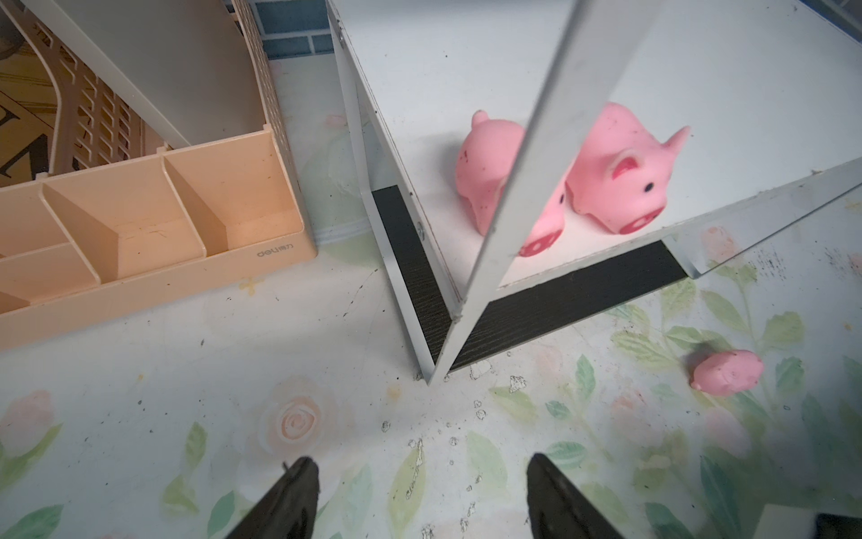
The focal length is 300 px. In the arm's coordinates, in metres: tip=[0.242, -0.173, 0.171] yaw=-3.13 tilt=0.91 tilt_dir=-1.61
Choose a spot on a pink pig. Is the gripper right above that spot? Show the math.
Pink pig: at (617, 176)
Spot straight below the gripper: (407, 448)
Error right in the picture ≈ 0.064 m
Error up in the picture ≈ 0.080 m
Picture right, in the arm's axes = (cos(yaw), sin(yaw)) = (cos(-3.13), sin(-3.13)) = (-1.000, -0.012)
Picture up, in the arm's axes = (-sin(yaw), cos(yaw)) = (0.012, -1.000)
Move = error right × picture right + error up × picture up = 0.064 × (-1.000, -0.012) + 0.080 × (0.012, -1.000) = (-0.063, -0.081) m
Goal = tip + move = (0.242, -0.173) + (-0.063, -0.081) = (0.179, -0.254) m
Length of the move = √((-0.063)² + (-0.081)²) = 0.103 m
Lined up (within 0.02 m)? 0.103 ≥ 0.02, so no
